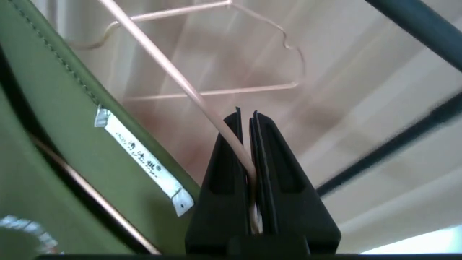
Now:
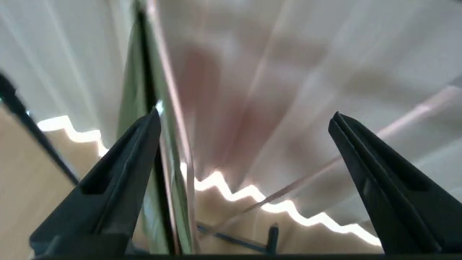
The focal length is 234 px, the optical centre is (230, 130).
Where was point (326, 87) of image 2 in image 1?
[229, 73]
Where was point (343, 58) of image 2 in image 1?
[241, 46]
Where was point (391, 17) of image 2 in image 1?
[273, 13]
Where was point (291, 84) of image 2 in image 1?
[200, 66]
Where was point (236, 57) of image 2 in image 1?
[152, 32]
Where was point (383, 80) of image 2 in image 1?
[272, 71]
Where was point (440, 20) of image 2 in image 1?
[304, 22]
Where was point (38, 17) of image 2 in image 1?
out of view
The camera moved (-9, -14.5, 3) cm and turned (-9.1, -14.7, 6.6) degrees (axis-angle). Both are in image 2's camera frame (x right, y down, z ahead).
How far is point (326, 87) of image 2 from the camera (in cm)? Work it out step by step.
Same point in image 1: (229, 73)
Lens distortion: small
Corrected for the turn = (229, 73) rotated by (9.1, 14.7, -6.6) degrees = (282, 26)
Shift in y = 26 - 87 = -61 px
Pixels from centre = 26 - 130 = -104 px
Depth = (focal length * move down - pixels from centre * move ahead) / shift = (234 * (-14.5) - (-104) * 3) / (-61) = (-3393 - (-312)) / (-61) = -3081 / (-61) = 50.5 cm
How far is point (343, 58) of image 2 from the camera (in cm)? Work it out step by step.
Same point in image 1: (241, 46)
Lens distortion: small
Corrected for the turn = (241, 46) rotated by (9.1, 14.7, -6.6) degrees = (293, -8)
Shift in y = -8 - 58 = -66 px
Pixels from centre = -8 - 130 = -138 px
Depth = (focal length * move down - pixels from centre * move ahead) / shift = (234 * (-14.5) - (-138) * 3) / (-66) = (-3393 - (-414)) / (-66) = -2979 / (-66) = 45.1 cm
